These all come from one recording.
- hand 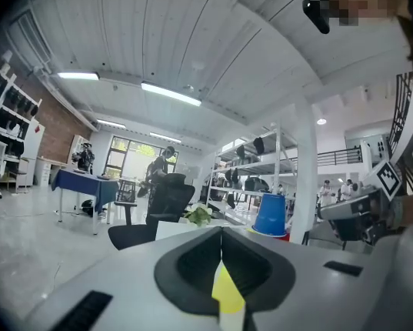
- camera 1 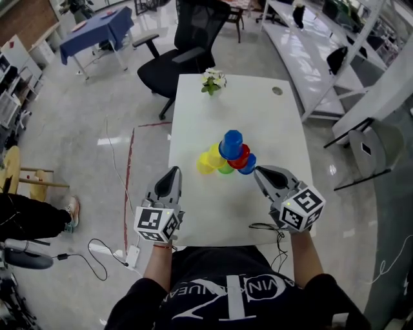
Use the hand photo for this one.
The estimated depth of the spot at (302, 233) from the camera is 104 cm.
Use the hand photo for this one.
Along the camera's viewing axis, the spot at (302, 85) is 145 cm out.
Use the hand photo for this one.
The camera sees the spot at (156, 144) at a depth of 493 cm.
